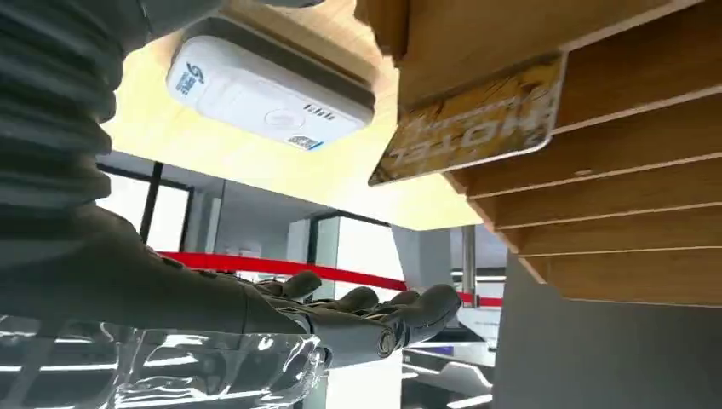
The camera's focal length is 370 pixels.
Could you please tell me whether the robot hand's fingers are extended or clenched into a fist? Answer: The fingers are extended rather than clenched into a fist.
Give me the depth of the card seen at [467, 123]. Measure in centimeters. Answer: 10.2 cm
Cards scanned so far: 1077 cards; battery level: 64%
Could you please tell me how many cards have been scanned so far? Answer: 1077 cards
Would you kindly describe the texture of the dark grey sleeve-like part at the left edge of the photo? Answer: It has a ridged texture, with a series of rounded folds.
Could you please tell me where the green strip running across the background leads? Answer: The strip running across the background is actually red, and it extends towards the right behind the robot hand.
